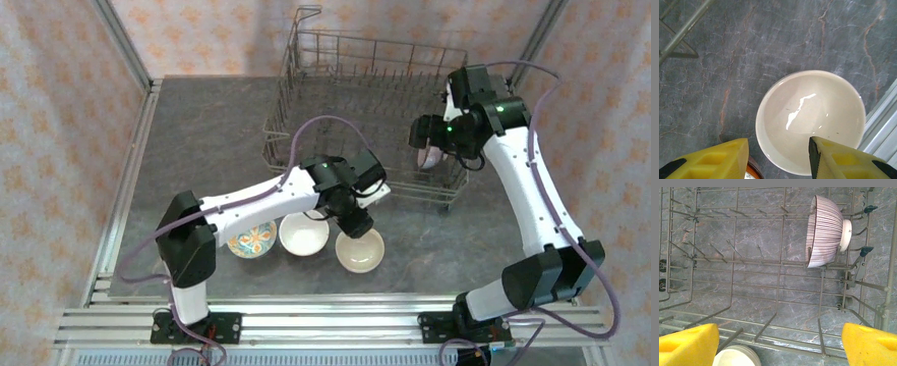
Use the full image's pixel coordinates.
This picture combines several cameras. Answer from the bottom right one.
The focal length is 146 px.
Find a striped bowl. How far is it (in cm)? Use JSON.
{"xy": [824, 231], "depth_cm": 18.5}
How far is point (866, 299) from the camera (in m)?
0.300
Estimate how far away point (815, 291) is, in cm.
32.3
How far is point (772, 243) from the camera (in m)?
0.342
